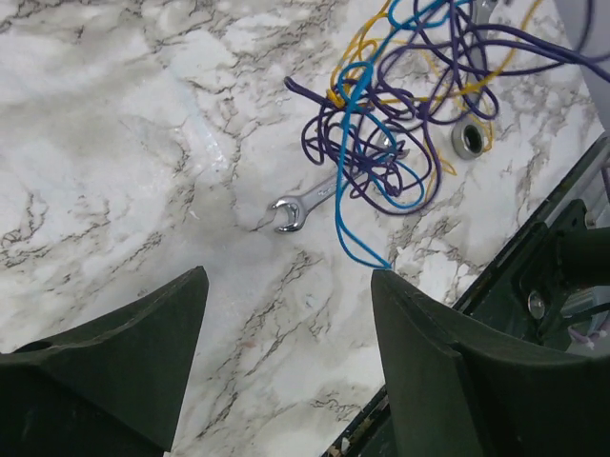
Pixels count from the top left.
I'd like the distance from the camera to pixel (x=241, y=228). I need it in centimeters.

23.1 cm

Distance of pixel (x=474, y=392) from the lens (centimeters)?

6.0 cm

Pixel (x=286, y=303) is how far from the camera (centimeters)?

24.0 cm

